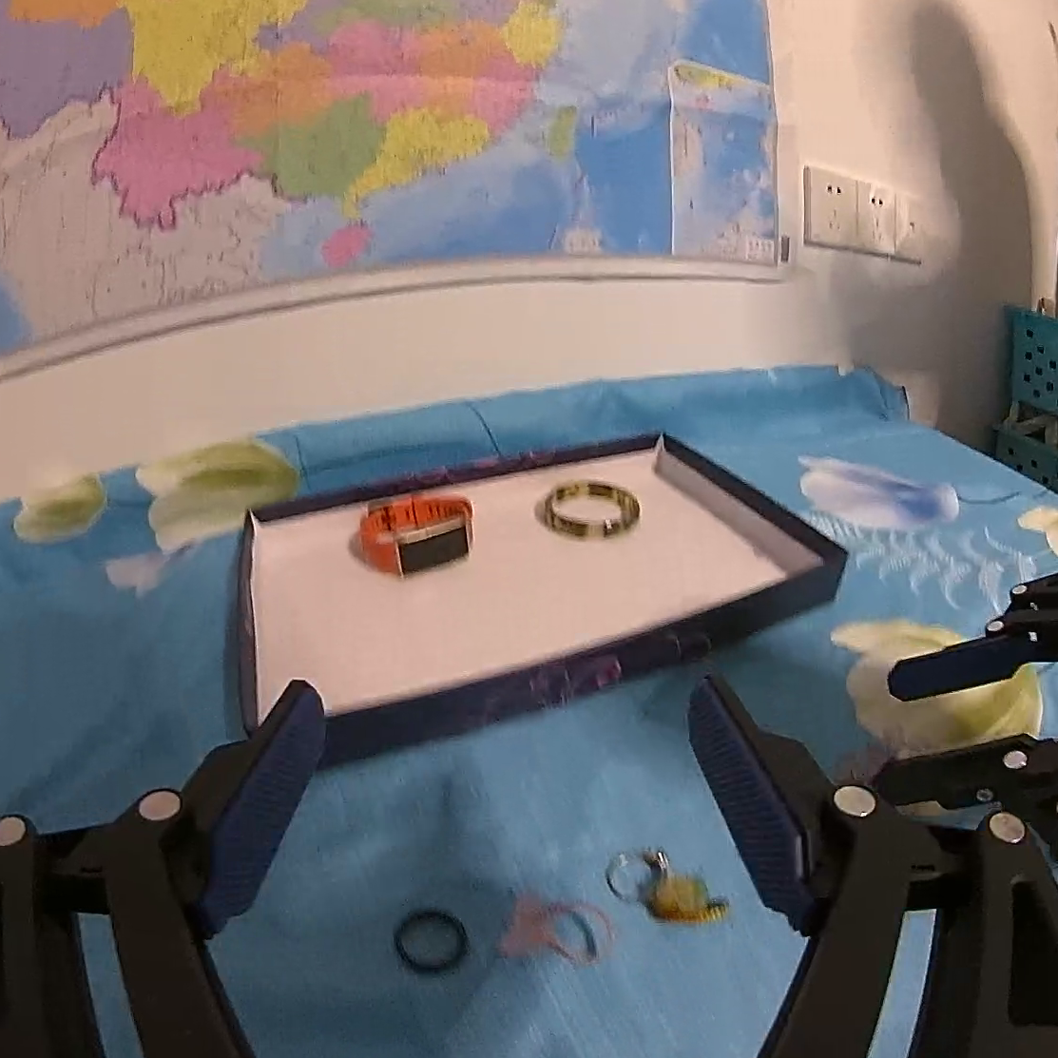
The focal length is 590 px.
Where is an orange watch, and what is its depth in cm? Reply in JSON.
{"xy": [412, 533], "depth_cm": 31.3}
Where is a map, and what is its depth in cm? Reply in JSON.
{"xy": [79, 125], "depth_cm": 25.3}
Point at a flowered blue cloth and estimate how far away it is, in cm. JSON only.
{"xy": [68, 688], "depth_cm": 23.1}
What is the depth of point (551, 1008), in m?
0.13
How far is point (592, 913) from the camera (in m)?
0.16
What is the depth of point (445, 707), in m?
0.21
